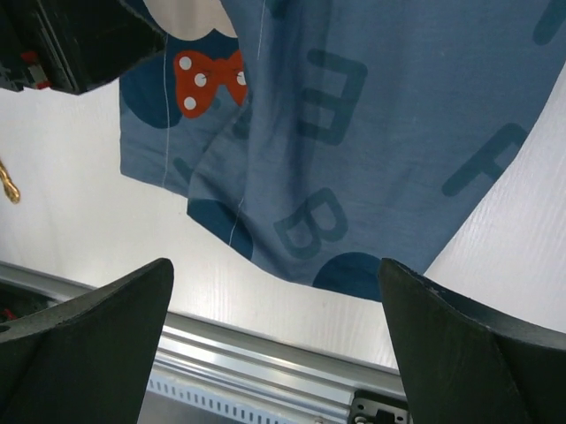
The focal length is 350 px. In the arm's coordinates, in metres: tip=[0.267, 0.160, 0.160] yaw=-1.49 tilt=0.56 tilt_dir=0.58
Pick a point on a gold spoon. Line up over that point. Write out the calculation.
Gold spoon: pixel (11, 190)
Going straight down, the gripper lands at: (325, 181)
Gap right in the image: about -0.362 m
Gap up in the image: about -0.049 m
Image right, in the arm's axes = (cos(yaw), sin(yaw)) = (cos(-1.49), sin(-1.49)) = (0.081, -0.997)
Image up, in the arm's axes = (-sin(yaw), cos(yaw)) = (0.997, 0.081)
Move = gap right * image right + gap up * image up = -0.362 * (0.081, -0.997) + (-0.049) * (0.997, 0.081) = (-0.078, 0.357) m
New position = tip + move = (0.267, 0.160) + (-0.078, 0.357) = (0.189, 0.517) m
Length of the move = sqrt((-0.078)^2 + 0.357^2) = 0.365 m
Lined up before the move (within 0.02 m)? 0.365 >= 0.02, so no
